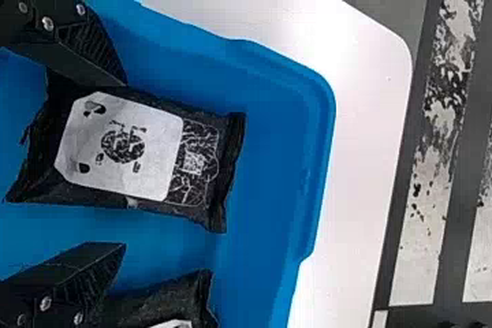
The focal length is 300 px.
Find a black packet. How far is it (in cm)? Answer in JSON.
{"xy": [198, 182], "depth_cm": 20.1}
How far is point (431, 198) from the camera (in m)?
1.665
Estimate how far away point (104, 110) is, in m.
0.178
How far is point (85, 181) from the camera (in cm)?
17.5
